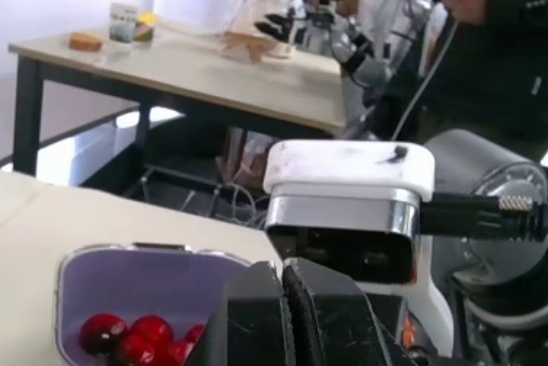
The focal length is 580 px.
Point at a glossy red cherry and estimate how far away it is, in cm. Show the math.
Pixel: (104, 330)
Edge pixels: (87, 350), (114, 316)
Size in the image = sqrt((114 - 87)**2 + (350 - 316)**2) = 43 px
Physical size ~ 2.8 cm
Distance = focal length * physical size / size in the image = 580 * 2.8 / 43 = 37.8 cm
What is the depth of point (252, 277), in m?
0.084
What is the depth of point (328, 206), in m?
0.153
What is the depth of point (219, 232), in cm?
64.4
